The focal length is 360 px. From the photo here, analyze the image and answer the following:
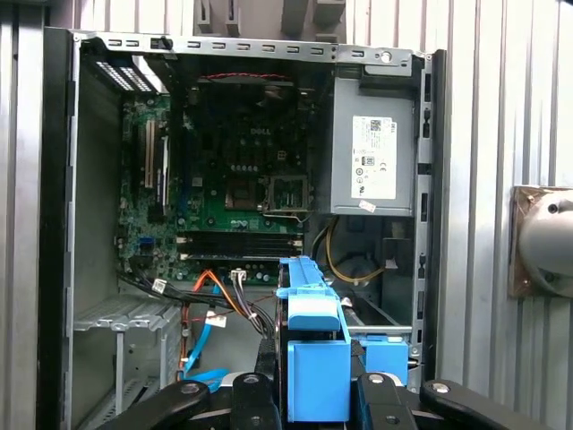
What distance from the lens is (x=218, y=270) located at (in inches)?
17.73

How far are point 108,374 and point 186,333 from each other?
13.2 cm

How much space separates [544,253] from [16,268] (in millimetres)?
705

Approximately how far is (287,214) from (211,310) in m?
0.153

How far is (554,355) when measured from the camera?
1.693 ft

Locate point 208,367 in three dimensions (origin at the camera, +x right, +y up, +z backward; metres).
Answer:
(-0.105, -0.205, -0.489)

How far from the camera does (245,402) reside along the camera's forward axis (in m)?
0.099

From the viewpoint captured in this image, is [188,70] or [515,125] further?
[515,125]

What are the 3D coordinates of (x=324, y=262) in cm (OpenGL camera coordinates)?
(5.4, -5.9, -47.9)

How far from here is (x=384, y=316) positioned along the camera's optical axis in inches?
15.27

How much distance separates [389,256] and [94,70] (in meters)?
0.366

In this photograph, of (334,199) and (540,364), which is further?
(540,364)

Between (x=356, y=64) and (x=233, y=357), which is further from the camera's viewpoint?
(x=233, y=357)

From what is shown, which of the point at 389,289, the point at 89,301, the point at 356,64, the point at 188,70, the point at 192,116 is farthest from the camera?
the point at 192,116

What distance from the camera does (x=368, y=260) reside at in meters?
0.489

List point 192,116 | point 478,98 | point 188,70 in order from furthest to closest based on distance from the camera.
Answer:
1. point 478,98
2. point 192,116
3. point 188,70

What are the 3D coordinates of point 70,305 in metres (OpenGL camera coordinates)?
(-0.190, -0.076, -0.313)

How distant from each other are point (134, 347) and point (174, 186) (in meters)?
0.232

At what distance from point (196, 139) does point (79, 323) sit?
0.842ft

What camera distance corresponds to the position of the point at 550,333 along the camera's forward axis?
0.515 metres

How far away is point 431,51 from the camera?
0.505 m

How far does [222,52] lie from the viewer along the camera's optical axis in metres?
0.314

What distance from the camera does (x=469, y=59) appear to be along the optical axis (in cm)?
50.8
